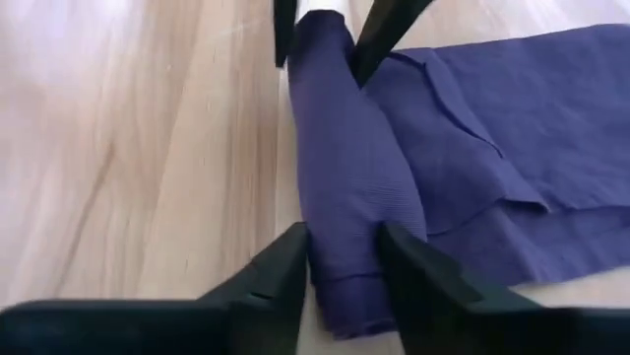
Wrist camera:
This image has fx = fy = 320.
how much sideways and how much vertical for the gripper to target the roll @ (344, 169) Left by 0.0 inches and up by 0.8 inches.
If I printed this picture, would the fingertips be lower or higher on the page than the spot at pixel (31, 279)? Higher.
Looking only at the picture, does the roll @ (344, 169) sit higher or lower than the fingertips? Higher.
